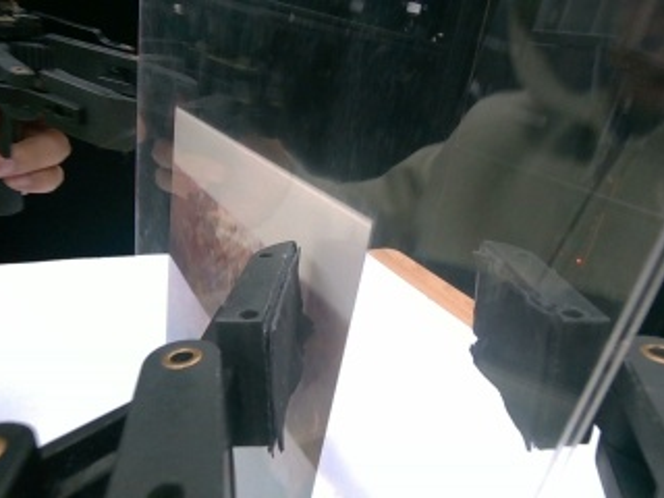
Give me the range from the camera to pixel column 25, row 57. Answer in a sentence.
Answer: The camera sees pixel column 25, row 57 at a depth of 23.8 centimeters.
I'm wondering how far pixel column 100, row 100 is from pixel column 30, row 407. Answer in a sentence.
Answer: distance from pixel column 30, row 407 to pixel column 100, row 100 is roughly 25.6 centimeters
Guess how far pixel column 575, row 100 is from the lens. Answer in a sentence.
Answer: The picture puts pixel column 575, row 100 at a depth of 5.9 centimeters.
